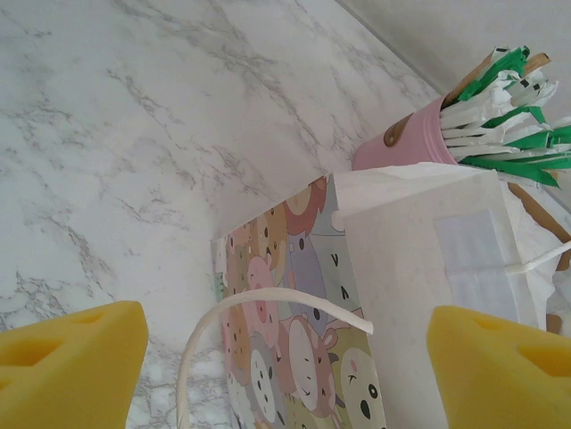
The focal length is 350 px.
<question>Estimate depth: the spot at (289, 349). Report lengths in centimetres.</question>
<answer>21.6 centimetres</answer>
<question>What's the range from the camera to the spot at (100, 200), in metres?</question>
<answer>0.356 metres</answer>
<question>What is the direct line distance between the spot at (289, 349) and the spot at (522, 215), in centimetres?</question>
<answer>53.9 centimetres</answer>
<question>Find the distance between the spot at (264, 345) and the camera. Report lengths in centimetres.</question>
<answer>25.5 centimetres</answer>
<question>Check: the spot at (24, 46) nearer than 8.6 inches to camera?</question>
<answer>No</answer>
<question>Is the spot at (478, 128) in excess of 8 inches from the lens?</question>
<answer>Yes</answer>
